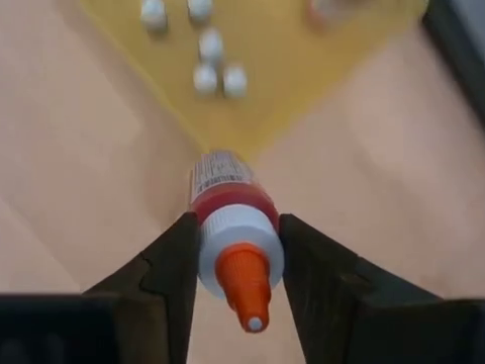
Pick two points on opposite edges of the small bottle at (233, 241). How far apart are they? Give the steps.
True size ≈ 2.2 cm
Opposite edges: (202, 246), (277, 236)
Apparent size = √((277 - 202)² + (246 - 236)²) = 76 px
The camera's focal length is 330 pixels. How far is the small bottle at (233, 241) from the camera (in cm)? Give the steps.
Distance = focal length × true size / apparent size = 330 × 2.2 / 76 = 9.6 cm
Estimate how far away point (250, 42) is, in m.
0.277
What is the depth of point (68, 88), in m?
0.273
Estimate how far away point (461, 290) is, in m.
0.321
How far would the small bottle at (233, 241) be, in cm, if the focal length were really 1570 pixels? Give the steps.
Distance = focal length × true size / apparent size = 1570 × 2.2 / 76 = 45.4 cm
